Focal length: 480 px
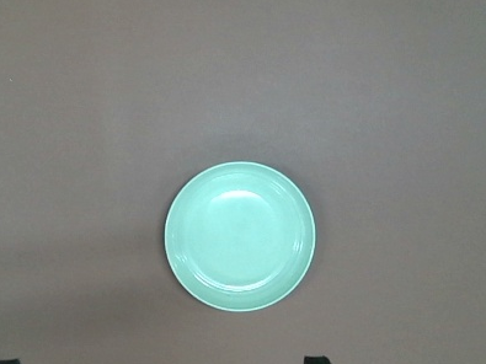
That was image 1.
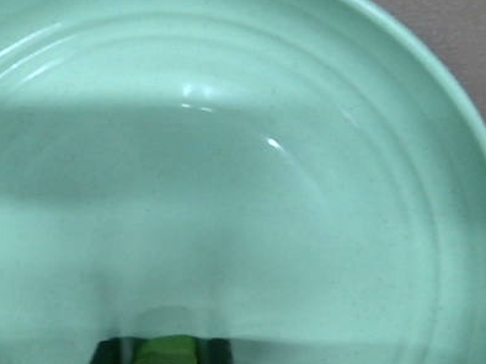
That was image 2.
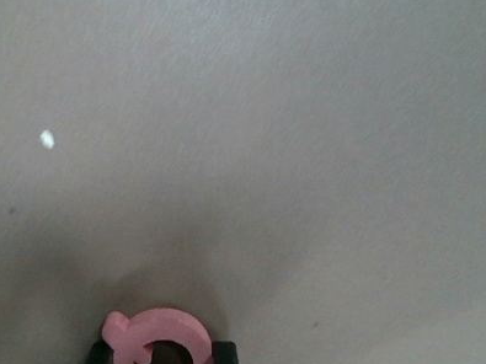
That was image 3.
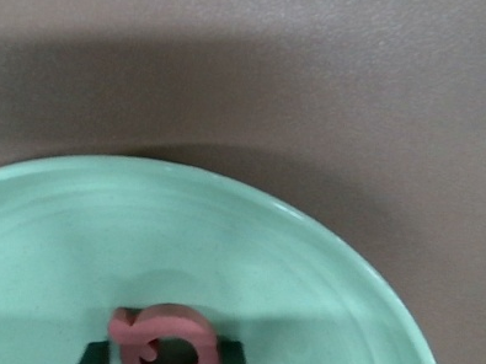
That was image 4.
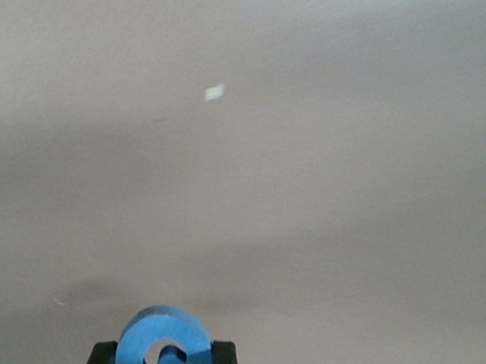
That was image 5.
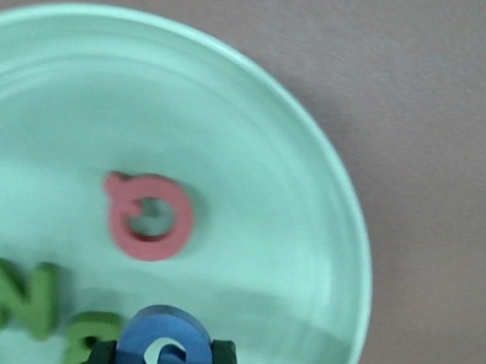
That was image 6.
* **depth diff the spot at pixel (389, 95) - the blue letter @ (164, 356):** 35mm.
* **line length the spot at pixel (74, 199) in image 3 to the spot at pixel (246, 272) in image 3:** 60mm.
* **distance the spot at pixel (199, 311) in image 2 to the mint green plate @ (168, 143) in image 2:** 54mm.
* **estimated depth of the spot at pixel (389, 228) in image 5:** 224mm.
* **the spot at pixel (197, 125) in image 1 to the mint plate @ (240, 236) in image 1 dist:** 160mm.
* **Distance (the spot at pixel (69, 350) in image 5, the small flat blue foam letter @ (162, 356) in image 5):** 98mm.
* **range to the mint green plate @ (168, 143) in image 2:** 141mm.
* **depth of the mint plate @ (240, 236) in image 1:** 646mm.
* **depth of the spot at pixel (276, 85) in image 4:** 138mm.
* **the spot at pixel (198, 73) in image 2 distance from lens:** 137mm.
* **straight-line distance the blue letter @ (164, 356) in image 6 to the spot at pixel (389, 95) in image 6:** 122mm.
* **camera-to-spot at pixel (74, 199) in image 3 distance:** 144mm.
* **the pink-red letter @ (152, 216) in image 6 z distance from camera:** 180mm.
